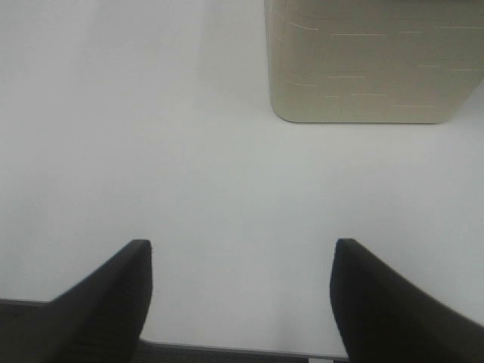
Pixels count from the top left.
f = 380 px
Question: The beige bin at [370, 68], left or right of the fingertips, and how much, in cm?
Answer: Right by 12.1 centimetres.

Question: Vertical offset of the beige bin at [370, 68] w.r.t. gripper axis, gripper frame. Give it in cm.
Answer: Up by 3.4 centimetres.

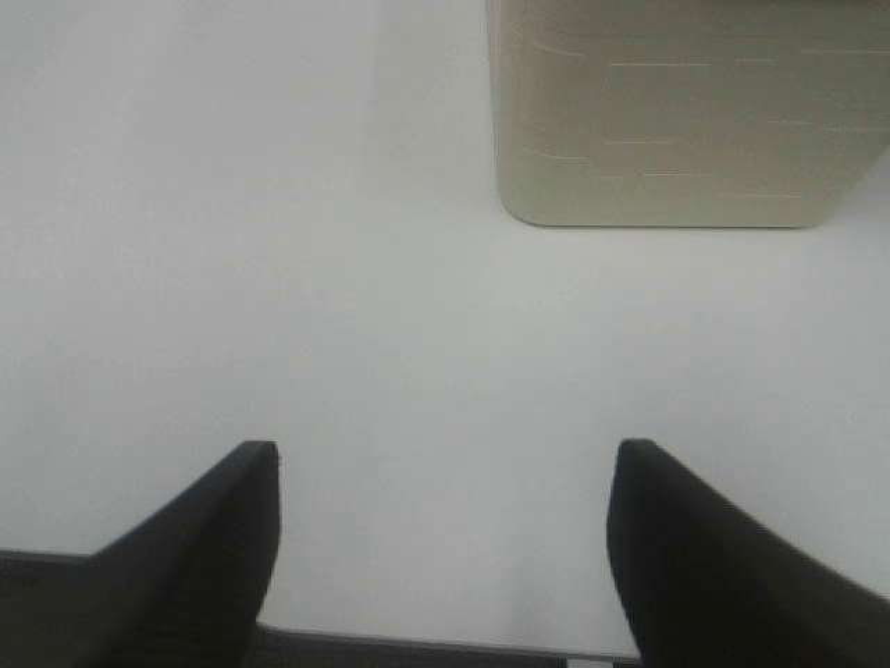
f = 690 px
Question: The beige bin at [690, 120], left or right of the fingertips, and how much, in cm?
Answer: Right by 12.4 centimetres.

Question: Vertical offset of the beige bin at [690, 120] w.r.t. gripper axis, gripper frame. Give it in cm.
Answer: Up by 3.7 centimetres.

